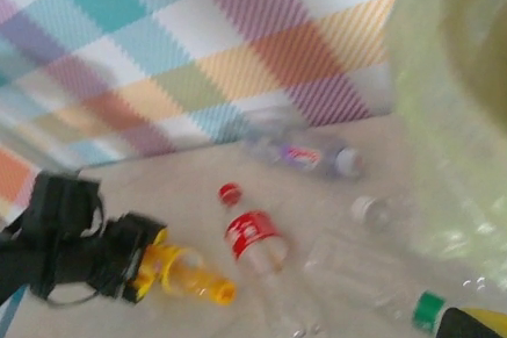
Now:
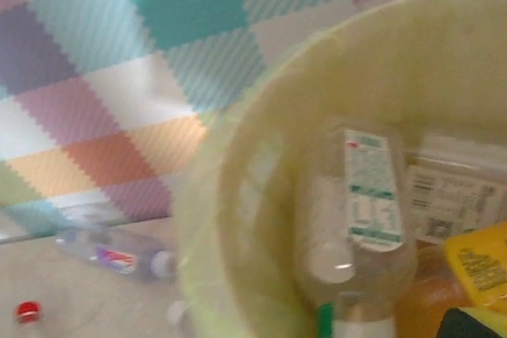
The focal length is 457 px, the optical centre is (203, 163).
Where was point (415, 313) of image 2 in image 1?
out of view
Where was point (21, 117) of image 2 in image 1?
[213, 11]
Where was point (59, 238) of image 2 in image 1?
[242, 142]
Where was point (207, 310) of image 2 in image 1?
[431, 112]
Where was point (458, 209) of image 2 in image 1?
out of view
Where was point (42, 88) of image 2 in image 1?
out of view
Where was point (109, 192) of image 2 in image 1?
[293, 93]
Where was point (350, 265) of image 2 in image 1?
out of view
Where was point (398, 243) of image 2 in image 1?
out of view
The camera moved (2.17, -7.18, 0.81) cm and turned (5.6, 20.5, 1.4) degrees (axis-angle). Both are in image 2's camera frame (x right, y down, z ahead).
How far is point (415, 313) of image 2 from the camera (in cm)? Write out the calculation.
In image 1: out of view, so can't triangulate
Depth ≈ 26.0 cm
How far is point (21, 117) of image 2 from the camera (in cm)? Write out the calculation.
In image 1: (213, 11)
Lens distortion: small
With the camera's turn undone = (213, 11) rotated by (-5.6, -20.5, -1.4) degrees = (42, 54)
Disparity in y = 54 − 117 = -63 px
Pixels from centre = 54 − 163 = -109 px
Depth = (focal length × move down − pixels from centre × move ahead) ÷ disparity = (457 × (-7.18) − (-109) × 0.81) ÷ (-63) = (-3281.26 − (-88.29)) ÷ (-63) = -3192.97 ÷ (-63) = 50.7 cm
